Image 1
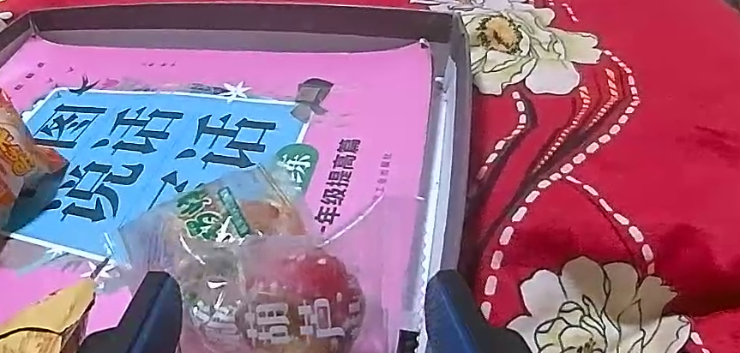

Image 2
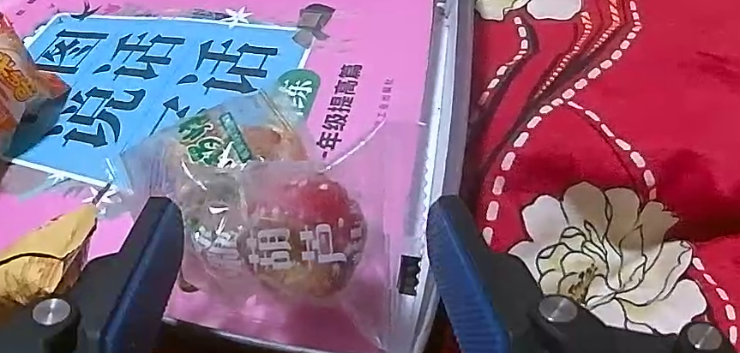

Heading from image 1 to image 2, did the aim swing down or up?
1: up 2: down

2

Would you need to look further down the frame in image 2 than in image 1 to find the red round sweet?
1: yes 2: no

2

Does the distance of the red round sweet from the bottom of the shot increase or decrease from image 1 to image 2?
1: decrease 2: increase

2

